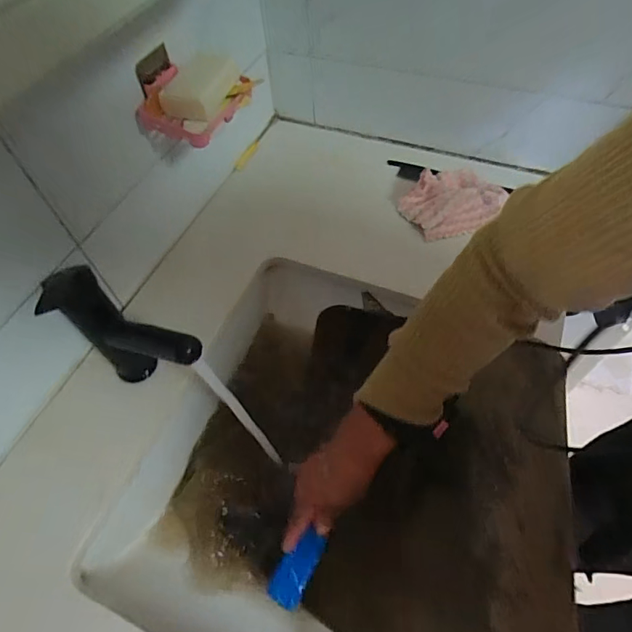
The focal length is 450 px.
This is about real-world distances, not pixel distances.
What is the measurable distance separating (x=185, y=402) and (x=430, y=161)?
521 millimetres

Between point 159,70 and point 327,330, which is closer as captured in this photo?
point 159,70

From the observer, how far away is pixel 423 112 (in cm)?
70.3

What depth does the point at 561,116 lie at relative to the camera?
608 millimetres

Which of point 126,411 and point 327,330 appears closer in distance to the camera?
point 126,411

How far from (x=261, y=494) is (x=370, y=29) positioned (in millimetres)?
608

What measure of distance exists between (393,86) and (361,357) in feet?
1.34

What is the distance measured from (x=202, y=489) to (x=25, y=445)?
0.657ft

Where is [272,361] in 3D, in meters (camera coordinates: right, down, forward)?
(-0.062, 0.065, 0.640)

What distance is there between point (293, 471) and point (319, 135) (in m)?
0.55

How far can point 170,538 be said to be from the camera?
0.53m

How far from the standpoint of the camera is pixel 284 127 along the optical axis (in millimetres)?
777

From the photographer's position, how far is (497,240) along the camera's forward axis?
0.33 m

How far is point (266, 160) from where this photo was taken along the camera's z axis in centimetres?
72.7

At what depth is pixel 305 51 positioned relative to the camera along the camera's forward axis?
683 mm

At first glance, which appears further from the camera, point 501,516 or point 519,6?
point 519,6

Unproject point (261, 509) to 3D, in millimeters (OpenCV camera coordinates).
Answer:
(-66, 232, 533)

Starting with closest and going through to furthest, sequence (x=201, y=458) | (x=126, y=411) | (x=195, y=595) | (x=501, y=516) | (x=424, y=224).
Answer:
(x=501, y=516) → (x=195, y=595) → (x=126, y=411) → (x=201, y=458) → (x=424, y=224)

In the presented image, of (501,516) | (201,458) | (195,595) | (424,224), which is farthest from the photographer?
(424,224)

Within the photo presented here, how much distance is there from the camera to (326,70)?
0.70 metres

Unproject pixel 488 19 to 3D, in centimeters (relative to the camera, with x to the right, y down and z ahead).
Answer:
(21.3, -36.7, 55.1)

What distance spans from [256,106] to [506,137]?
0.41m

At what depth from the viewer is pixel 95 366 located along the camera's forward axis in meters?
0.52
